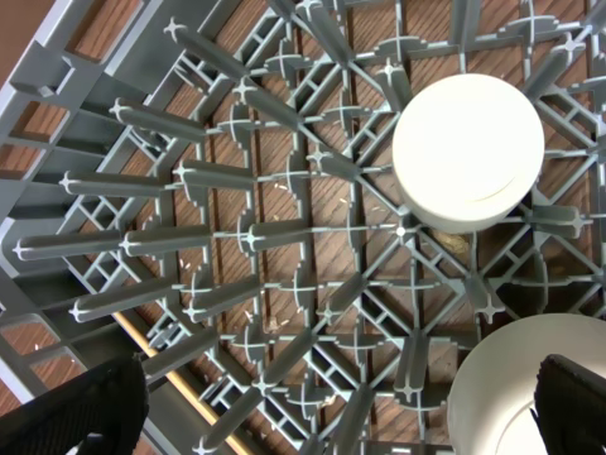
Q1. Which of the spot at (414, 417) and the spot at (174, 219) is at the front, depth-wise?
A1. The spot at (414, 417)

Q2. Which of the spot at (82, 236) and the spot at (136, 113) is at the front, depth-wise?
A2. The spot at (136, 113)

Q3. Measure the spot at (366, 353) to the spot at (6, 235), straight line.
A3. 265 millimeters

